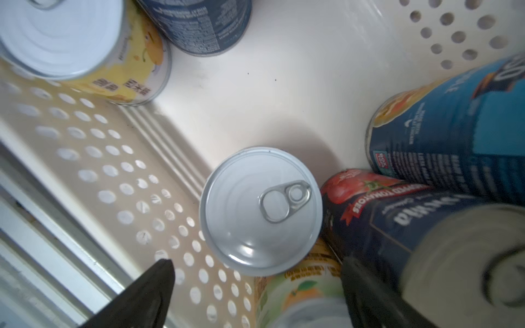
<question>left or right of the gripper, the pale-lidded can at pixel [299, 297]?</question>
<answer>right</answer>
